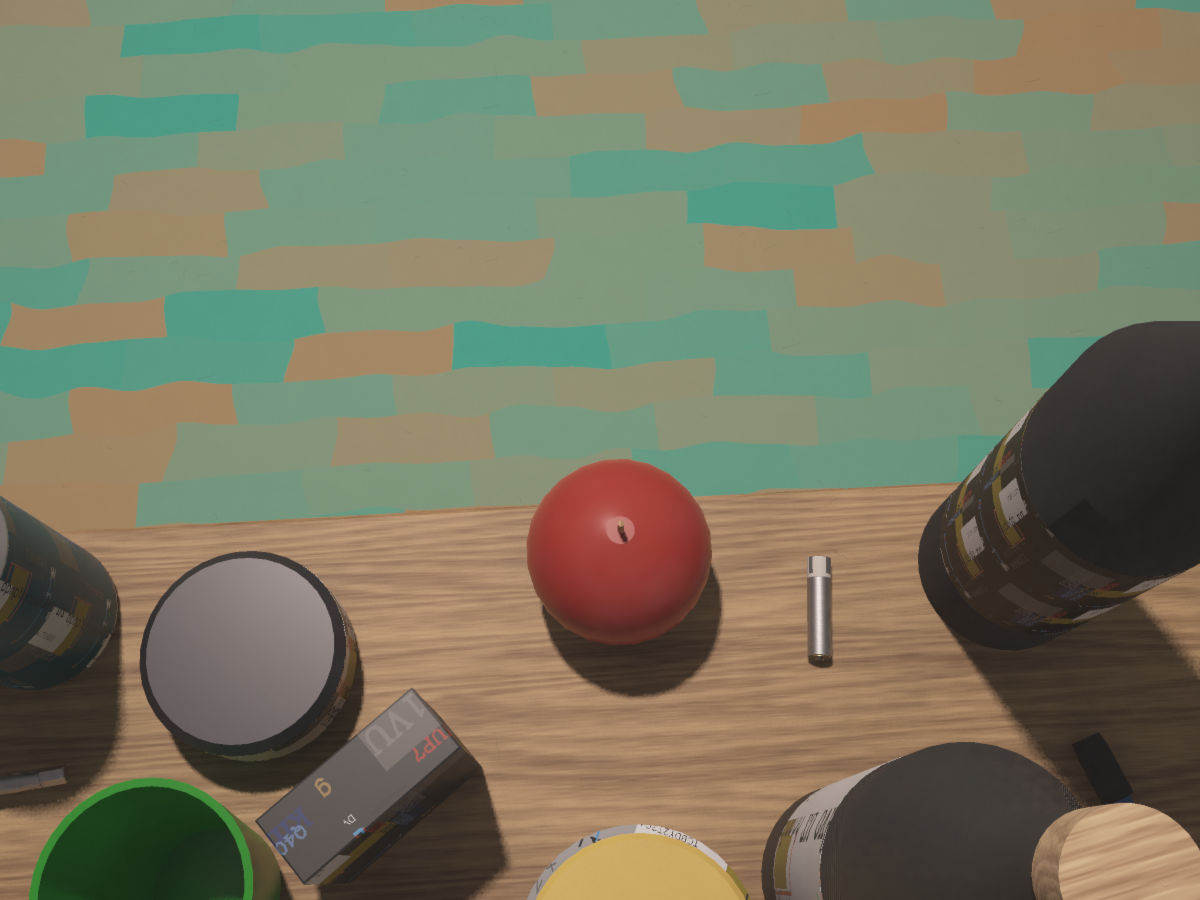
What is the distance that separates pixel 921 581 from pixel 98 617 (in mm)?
356

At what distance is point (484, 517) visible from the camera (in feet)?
1.954

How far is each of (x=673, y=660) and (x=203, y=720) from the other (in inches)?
7.79

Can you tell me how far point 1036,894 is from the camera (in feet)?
0.906

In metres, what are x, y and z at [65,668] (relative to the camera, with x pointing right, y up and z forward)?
(-0.224, -0.092, 0.553)

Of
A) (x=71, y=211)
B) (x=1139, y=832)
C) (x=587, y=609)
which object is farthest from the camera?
(x=71, y=211)

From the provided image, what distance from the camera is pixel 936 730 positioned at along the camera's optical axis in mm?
567

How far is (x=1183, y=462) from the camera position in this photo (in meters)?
0.376

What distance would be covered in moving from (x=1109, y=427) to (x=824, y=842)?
0.153m

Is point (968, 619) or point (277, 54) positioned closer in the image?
point (968, 619)

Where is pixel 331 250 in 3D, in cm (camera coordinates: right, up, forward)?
(-28.8, 21.4, 141.5)

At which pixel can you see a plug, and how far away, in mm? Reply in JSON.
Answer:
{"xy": [1103, 770], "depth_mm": 553}

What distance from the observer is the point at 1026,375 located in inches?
54.09

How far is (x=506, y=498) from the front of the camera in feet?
4.366

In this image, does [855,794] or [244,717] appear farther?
[244,717]

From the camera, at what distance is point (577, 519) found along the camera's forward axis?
0.524 metres

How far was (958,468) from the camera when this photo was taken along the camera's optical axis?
1.342m

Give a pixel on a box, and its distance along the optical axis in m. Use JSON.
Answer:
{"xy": [368, 793], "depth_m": 0.469}

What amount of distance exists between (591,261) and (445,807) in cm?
92.7
